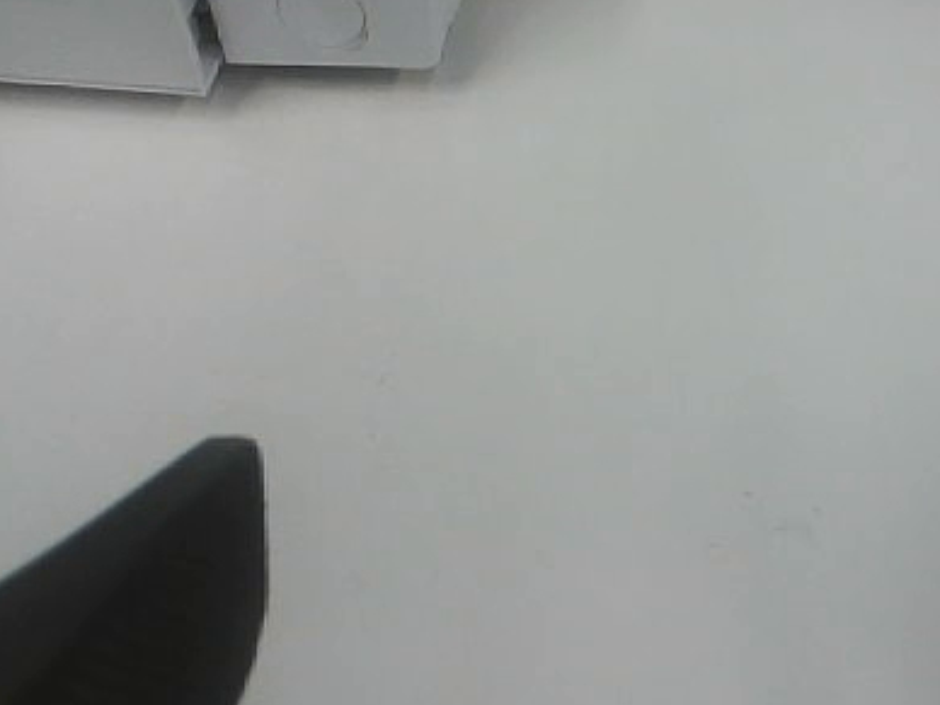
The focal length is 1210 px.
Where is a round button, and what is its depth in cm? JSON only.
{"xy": [318, 6], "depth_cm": 48.4}
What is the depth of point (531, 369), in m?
0.422
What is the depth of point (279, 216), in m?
0.472
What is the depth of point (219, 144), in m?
0.500
